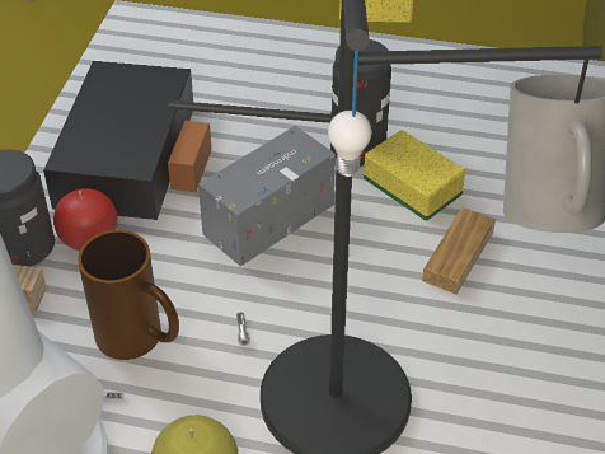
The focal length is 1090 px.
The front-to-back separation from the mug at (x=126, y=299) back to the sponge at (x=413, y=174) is 18.8 cm.
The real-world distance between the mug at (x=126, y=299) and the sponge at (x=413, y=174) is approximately 36.0 cm.
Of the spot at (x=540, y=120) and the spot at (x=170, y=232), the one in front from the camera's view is the spot at (x=540, y=120).
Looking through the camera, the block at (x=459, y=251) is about 112.4 cm away.
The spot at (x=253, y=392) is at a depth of 102.7 cm.
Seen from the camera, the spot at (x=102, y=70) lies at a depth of 127.2 cm.
